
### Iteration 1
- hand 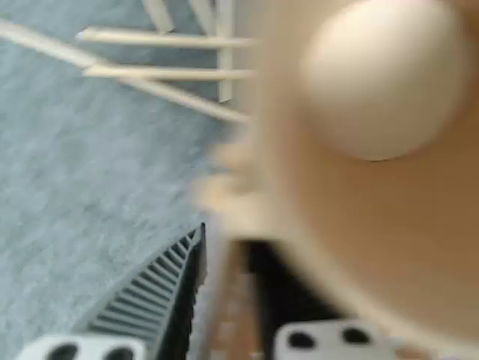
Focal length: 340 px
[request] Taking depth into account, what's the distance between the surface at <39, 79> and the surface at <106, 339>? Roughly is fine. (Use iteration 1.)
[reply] 9 in or so.

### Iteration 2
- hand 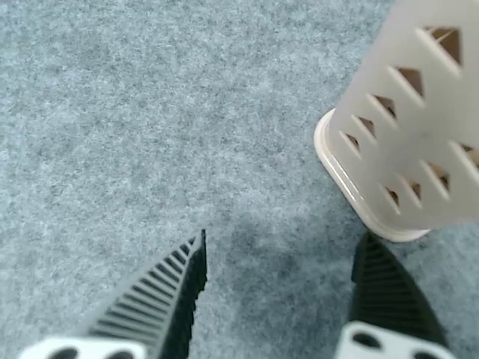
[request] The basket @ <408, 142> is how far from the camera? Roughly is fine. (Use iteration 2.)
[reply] 4 in, roughly.
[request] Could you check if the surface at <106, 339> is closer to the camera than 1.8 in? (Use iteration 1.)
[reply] No.

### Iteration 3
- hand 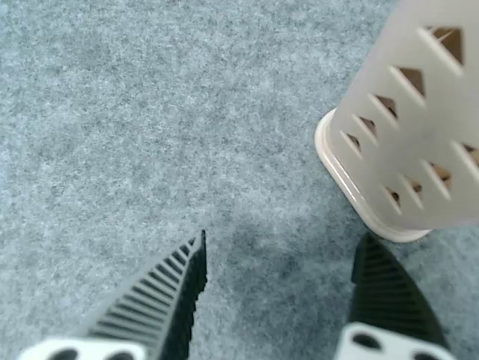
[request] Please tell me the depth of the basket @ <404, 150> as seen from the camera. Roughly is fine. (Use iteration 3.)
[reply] Approximately 4 in.
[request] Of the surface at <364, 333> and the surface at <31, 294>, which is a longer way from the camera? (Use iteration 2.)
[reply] It's the surface at <31, 294>.
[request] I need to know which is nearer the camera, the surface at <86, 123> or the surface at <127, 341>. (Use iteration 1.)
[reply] I'd say the surface at <127, 341>.
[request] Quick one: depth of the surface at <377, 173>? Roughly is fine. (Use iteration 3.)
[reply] It's 5 in away.
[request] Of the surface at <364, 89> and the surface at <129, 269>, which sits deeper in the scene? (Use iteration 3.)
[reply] The surface at <129, 269> is deeper.
